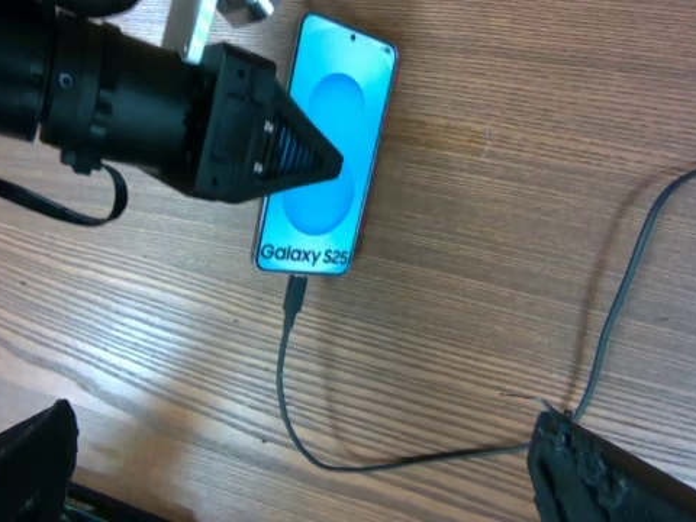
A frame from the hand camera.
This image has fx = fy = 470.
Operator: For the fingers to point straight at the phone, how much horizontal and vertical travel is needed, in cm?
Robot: 2.1 centimeters right and 5.6 centimeters up.
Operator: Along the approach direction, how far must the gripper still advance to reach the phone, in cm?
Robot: About 22.4 centimeters.
